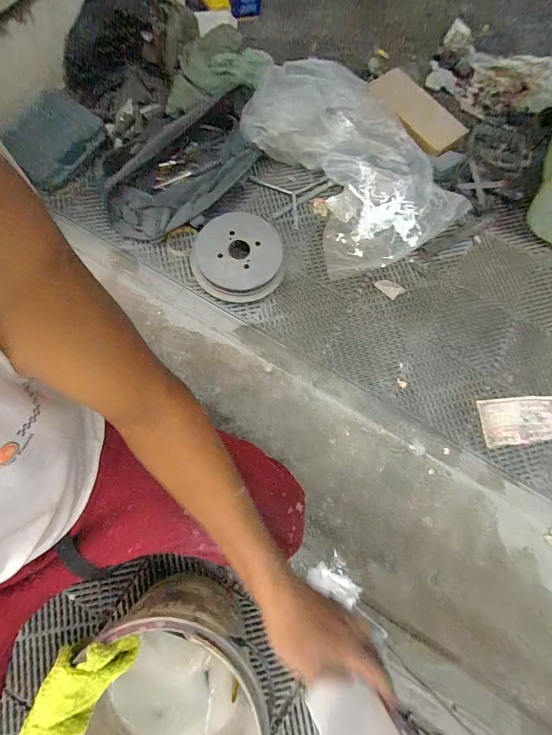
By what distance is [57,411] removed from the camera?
0.982ft

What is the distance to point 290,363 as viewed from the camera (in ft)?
2.932

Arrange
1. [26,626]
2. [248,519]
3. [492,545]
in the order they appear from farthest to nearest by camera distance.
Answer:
[492,545], [26,626], [248,519]

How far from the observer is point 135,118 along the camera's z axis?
0.991m

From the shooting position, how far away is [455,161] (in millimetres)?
1025

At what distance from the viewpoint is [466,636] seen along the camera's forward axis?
0.786 m

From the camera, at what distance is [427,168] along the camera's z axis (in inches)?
39.73

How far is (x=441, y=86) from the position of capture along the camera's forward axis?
1.171m

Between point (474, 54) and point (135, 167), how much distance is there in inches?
43.08

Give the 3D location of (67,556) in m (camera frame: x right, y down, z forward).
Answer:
(-0.275, 0.249, 0.439)

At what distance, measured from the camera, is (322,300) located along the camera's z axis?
95.4 cm

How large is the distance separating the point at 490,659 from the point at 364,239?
102.3 centimetres

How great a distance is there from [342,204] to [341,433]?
0.624 meters

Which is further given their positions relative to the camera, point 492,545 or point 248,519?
point 492,545

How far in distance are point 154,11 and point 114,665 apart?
1414 mm

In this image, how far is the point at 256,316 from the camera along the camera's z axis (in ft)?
2.989

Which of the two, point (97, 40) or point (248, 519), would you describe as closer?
point (248, 519)

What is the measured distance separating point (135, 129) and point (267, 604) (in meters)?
1.165

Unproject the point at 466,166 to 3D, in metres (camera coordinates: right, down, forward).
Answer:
(0.522, -0.552, 1.040)

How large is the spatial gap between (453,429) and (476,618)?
1.361ft

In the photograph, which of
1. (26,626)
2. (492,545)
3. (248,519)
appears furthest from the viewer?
(492,545)

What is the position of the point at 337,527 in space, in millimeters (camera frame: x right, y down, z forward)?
(137, 369, 810)

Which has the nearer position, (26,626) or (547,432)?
(26,626)
